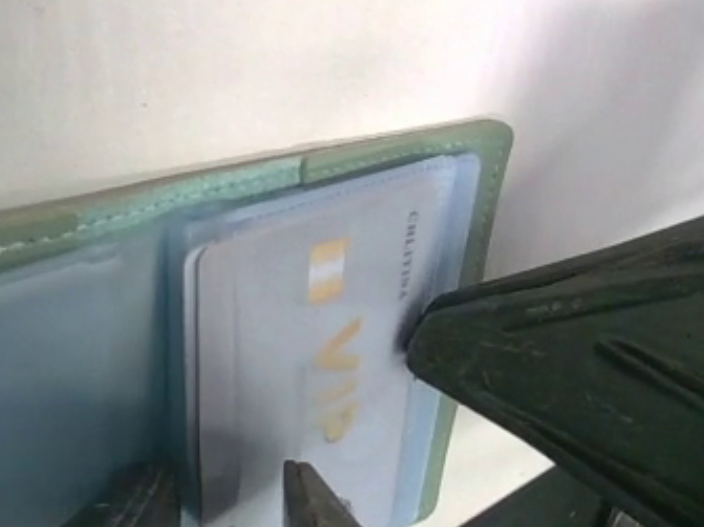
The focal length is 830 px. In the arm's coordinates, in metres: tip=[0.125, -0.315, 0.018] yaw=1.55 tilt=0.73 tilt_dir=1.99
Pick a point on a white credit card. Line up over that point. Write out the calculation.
White credit card: at (305, 299)
Going straight down, the gripper lands at: (221, 465)
Offset right in the image ≈ 0.018 m
Offset up in the image ≈ 0.027 m
Image right, in the arm's axes = (cos(yaw), sin(yaw)) = (cos(1.55), sin(1.55)) = (0.021, 1.000)
Image up, in the arm's axes = (-sin(yaw), cos(yaw)) = (-1.000, 0.021)
Move = offset right × image right + offset up × image up = 0.018 × (0.021, 1.000) + 0.027 × (-1.000, 0.021) = (-0.027, 0.019) m
Goal = tip + move = (0.125, -0.315) + (-0.027, 0.019) = (0.098, -0.296) m
Distance to move = √((-0.027)² + 0.019²) = 0.033 m
Lined up before the move (within 0.02 m)? 0.033 ≥ 0.02, so no
